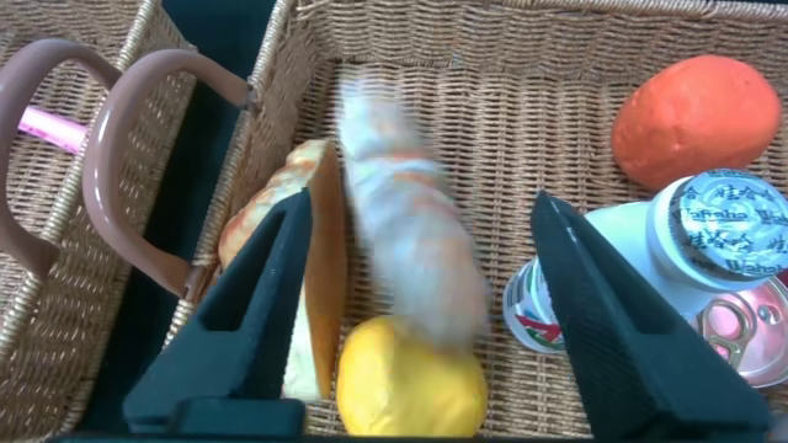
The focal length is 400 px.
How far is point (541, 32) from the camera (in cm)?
26.7
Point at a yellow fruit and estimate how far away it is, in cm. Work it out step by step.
Position in the image: (411, 388)
Opposite edges: (339, 375), (483, 378)
Size in the image = √((483 - 339)² + (378 - 375)²) = 144 px
Actual size ≈ 6.4 cm
Depth = focal length · actual size / size in the image = 400 · 6.4 / 144 = 17.8 cm
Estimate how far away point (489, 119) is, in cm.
29.0
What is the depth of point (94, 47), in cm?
32.4
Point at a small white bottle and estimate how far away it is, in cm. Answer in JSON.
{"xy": [702, 238], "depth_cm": 10.1}
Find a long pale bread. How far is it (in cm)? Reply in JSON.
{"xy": [310, 170], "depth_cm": 21.4}
